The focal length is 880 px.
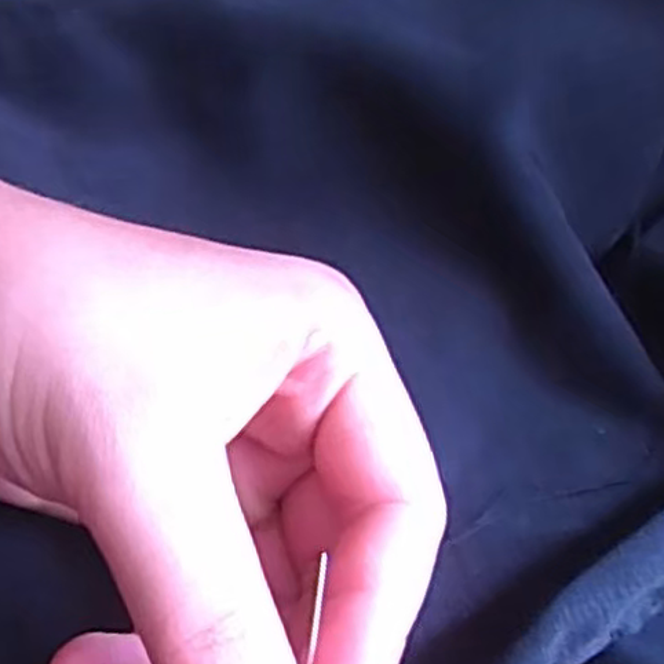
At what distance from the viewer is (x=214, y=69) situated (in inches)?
9.86

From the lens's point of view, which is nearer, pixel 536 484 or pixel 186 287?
pixel 186 287

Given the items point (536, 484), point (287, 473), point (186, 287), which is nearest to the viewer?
point (186, 287)

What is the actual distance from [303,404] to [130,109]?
125 millimetres

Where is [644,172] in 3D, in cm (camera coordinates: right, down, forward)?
(8.8, -4.6, 26.9)

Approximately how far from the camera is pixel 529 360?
24.8 centimetres

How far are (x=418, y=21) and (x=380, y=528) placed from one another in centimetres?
15.6

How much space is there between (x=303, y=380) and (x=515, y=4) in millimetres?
155

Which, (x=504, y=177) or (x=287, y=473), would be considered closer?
(x=287, y=473)

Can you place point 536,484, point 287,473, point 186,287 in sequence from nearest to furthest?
point 186,287 → point 287,473 → point 536,484

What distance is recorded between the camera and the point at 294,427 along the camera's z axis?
170mm

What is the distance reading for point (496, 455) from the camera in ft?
0.787

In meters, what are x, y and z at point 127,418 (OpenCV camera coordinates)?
(-0.031, 0.013, 0.130)

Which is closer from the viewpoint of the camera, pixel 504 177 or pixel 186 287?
pixel 186 287

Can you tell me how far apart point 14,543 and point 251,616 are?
7.9 centimetres

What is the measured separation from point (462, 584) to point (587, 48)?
0.487 ft

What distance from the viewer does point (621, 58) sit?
10.15 inches

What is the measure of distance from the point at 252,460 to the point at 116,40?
137 mm

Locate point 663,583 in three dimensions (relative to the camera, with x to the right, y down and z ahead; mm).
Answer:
(67, 52, 198)

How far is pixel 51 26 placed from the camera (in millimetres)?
245

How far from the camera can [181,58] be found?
0.820 ft

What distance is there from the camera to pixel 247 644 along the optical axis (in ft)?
0.452

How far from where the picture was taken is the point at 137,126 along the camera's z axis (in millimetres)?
250
